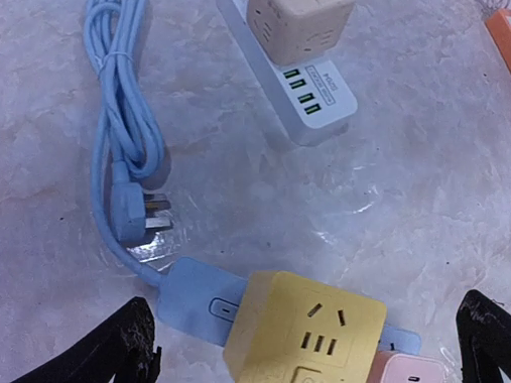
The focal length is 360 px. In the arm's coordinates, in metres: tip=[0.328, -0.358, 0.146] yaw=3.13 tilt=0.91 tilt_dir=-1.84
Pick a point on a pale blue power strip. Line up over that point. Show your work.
Pale blue power strip: at (200, 297)
Spot straight below the gripper: (266, 309)
Error right in the picture ≈ -0.026 m
Error up in the picture ≈ 0.003 m
Picture right, in the arm's axes = (cos(yaw), sin(yaw)) = (cos(3.13), sin(3.13)) = (-1.000, 0.012)
Picture up, in the arm's axes = (-sin(yaw), cos(yaw)) = (-0.012, -1.000)
Move = error right × picture right + error up × picture up = -0.026 × (-1.000, 0.012) + 0.003 × (-0.012, -1.000) = (0.026, -0.003) m
Target = tip + move = (0.328, -0.358) + (0.026, -0.003) = (0.354, -0.361) m
Length of the move = √(0.026² + (-0.003)²) = 0.026 m
Lined up before the move (within 0.02 m)? 0.026 ≥ 0.02, so no
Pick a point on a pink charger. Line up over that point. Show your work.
Pink charger: at (392, 367)
Spot straight below the gripper: (266, 309)
Error right in the picture ≈ 0.071 m
Error up in the picture ≈ -0.037 m
Picture right, in the arm's axes = (cos(yaw), sin(yaw)) = (cos(3.13), sin(3.13)) = (-1.000, 0.012)
Picture up, in the arm's axes = (-sin(yaw), cos(yaw)) = (-0.012, -1.000)
Move = error right × picture right + error up × picture up = 0.071 × (-1.000, 0.012) + (-0.037) × (-0.012, -1.000) = (-0.071, 0.038) m
Target = tip + move = (0.328, -0.358) + (-0.071, 0.038) = (0.257, -0.320) m
Length of the move = √((-0.071)² + 0.038²) = 0.081 m
Lined up before the move (within 0.02 m)? 0.081 ≥ 0.02, so no
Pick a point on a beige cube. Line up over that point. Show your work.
Beige cube: at (300, 0)
Spot straight below the gripper: (266, 309)
Error right in the picture ≈ 0.015 m
Error up in the picture ≈ 0.170 m
Picture right, in the arm's axes = (cos(yaw), sin(yaw)) = (cos(3.13), sin(3.13)) = (-1.000, 0.012)
Picture up, in the arm's axes = (-sin(yaw), cos(yaw)) = (-0.012, -1.000)
Move = error right × picture right + error up × picture up = 0.015 × (-1.000, 0.012) + 0.170 × (-0.012, -1.000) = (-0.017, -0.170) m
Target = tip + move = (0.328, -0.358) + (-0.017, -0.170) = (0.311, -0.528) m
Length of the move = √((-0.017)² + (-0.170)²) = 0.171 m
Lined up before the move (within 0.02 m)? 0.171 ≥ 0.02, so no
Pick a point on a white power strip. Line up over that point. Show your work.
White power strip: at (311, 98)
Spot straight below the gripper: (266, 309)
Error right in the picture ≈ 0.043 m
Error up in the picture ≈ 0.141 m
Picture right, in the arm's axes = (cos(yaw), sin(yaw)) = (cos(3.13), sin(3.13)) = (-1.000, 0.012)
Picture up, in the arm's axes = (-sin(yaw), cos(yaw)) = (-0.012, -1.000)
Move = error right × picture right + error up × picture up = 0.043 × (-1.000, 0.012) + 0.141 × (-0.012, -1.000) = (-0.045, -0.140) m
Target = tip + move = (0.328, -0.358) + (-0.045, -0.140) = (0.283, -0.498) m
Length of the move = √((-0.045)² + (-0.140)²) = 0.147 m
Lined up before the move (within 0.02 m)? 0.147 ≥ 0.02, so no
